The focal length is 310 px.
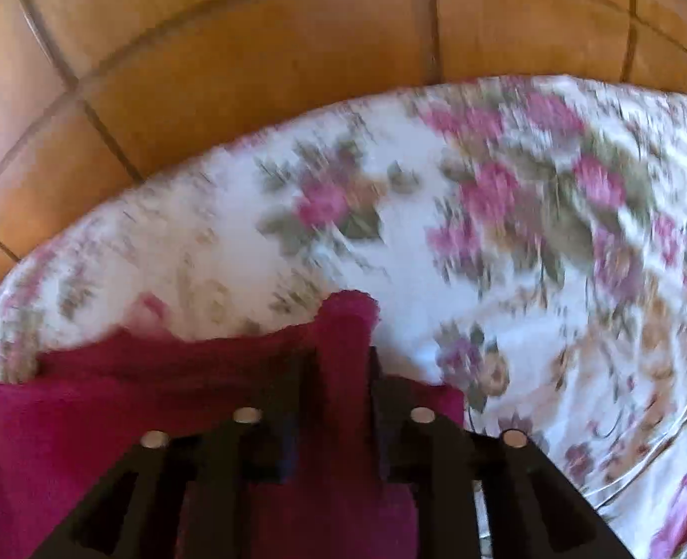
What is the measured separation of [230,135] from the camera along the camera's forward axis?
306 mm

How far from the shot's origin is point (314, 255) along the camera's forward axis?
16.3cm

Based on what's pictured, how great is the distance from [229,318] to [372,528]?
0.397 feet

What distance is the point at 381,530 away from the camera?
7.8cm

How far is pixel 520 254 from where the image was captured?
5.80 inches

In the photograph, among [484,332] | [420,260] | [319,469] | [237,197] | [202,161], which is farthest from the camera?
[202,161]

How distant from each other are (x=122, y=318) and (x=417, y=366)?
184mm

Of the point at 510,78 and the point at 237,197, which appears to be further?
the point at 510,78

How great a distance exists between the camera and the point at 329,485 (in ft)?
0.290

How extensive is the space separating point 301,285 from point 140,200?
0.641 feet

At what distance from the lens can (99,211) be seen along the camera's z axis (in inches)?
10.12

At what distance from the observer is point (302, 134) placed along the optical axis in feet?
0.727

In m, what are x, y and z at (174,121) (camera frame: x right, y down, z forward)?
(-0.185, -0.177, 0.271)

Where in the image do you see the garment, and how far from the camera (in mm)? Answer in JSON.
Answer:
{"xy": [131, 398], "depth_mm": 129}

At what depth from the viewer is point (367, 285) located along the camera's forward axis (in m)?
0.151

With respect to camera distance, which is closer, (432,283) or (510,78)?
(432,283)

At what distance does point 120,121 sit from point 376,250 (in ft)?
1.069

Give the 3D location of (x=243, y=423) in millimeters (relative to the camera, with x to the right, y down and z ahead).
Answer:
(-26, 38, 72)

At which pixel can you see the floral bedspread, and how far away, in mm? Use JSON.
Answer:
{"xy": [530, 247], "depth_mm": 148}
